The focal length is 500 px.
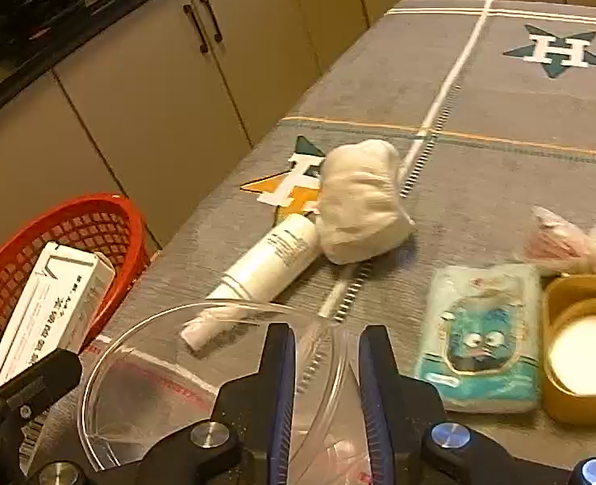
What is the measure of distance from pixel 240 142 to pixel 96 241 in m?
0.868

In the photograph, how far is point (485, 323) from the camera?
0.709 ft

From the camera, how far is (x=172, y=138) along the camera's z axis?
1.082m

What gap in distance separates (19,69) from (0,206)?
246 millimetres

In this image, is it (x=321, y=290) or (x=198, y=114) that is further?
(x=198, y=114)

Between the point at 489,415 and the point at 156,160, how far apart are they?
0.983 meters

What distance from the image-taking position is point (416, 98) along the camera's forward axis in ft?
1.306

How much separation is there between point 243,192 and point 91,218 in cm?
17.1

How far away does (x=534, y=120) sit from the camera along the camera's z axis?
33.7cm

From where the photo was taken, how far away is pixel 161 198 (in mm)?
1100

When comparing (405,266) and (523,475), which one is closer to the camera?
(523,475)

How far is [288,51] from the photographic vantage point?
4.468 ft

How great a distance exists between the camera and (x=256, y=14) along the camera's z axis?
3.980ft

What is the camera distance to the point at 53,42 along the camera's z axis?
78.1 centimetres

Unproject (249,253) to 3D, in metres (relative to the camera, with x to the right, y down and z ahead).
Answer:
(-0.028, 0.007, 0.282)

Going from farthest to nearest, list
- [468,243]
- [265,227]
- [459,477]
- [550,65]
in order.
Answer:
[550,65], [265,227], [468,243], [459,477]

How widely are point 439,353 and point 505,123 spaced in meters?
0.211

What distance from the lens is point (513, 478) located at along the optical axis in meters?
0.067

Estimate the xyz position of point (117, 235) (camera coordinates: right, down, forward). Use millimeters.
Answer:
(-168, -5, 440)

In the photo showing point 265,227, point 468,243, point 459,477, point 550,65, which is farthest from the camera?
point 550,65

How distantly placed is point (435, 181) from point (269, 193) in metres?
0.119

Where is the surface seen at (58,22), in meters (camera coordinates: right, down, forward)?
(-0.514, -0.455, 0.885)

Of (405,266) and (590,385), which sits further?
(405,266)
